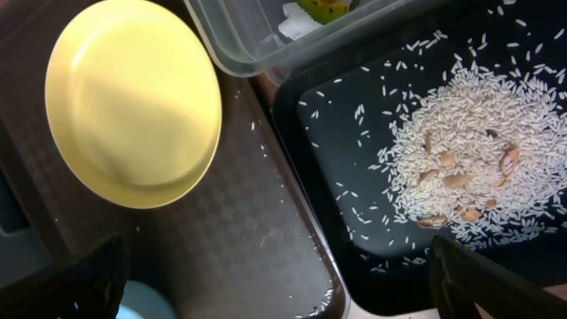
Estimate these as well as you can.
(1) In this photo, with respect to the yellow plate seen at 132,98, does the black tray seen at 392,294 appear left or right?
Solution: right
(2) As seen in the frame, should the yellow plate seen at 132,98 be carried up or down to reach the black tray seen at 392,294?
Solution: down
